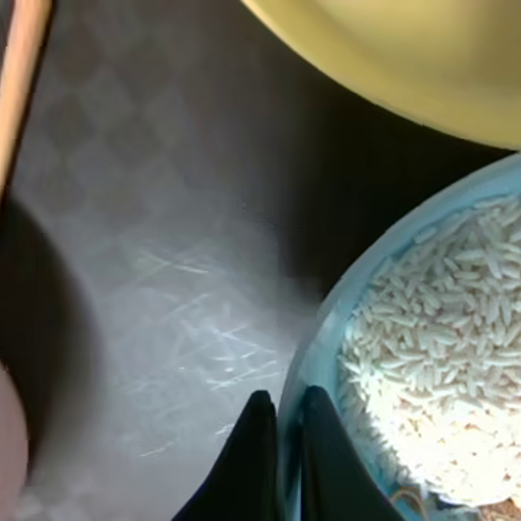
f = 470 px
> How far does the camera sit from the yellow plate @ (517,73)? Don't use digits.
ten centimetres
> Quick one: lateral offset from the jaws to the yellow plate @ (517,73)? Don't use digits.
five centimetres to the right
